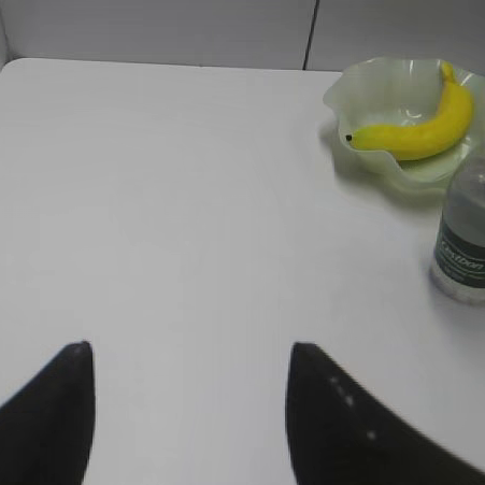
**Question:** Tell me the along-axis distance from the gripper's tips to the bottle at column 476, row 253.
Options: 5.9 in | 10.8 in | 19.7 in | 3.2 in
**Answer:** 10.8 in

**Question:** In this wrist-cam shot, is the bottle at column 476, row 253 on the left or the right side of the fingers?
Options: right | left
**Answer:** right

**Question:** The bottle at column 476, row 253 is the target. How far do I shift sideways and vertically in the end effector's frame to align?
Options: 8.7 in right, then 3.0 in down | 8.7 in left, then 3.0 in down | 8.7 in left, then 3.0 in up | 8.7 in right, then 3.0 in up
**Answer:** 8.7 in right, then 3.0 in down

